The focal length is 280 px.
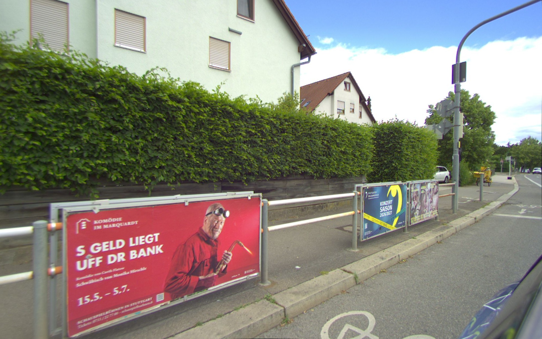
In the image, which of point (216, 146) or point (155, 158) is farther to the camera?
point (216, 146)

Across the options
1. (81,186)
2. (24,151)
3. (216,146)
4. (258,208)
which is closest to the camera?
(24,151)

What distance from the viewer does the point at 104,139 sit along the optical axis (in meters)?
4.13

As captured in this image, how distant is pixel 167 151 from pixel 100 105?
1170mm

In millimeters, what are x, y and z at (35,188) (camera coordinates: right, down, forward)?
(-3225, 299, 3894)

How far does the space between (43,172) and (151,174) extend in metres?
1.43

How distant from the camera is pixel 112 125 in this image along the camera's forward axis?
417 cm

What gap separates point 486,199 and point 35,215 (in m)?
14.8

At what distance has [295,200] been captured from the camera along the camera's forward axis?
24.9ft

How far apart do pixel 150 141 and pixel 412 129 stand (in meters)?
10.1

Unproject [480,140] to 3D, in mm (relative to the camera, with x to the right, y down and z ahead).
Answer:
(17779, -2063, 23410)

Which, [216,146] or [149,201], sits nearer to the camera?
[149,201]

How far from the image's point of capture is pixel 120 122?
168 inches

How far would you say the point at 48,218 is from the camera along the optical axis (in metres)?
3.95

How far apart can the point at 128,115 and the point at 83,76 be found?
2.44ft

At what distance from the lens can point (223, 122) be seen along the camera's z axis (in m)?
5.43

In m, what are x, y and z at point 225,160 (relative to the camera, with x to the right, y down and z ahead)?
(-0.84, -0.11, 5.61)

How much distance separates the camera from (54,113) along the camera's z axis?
12.3ft

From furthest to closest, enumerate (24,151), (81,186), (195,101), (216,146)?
(216,146) > (195,101) > (81,186) > (24,151)

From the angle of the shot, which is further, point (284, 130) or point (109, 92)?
point (284, 130)

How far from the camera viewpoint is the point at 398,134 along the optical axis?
423 inches

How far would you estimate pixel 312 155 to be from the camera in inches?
295

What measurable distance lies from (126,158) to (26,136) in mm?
1197
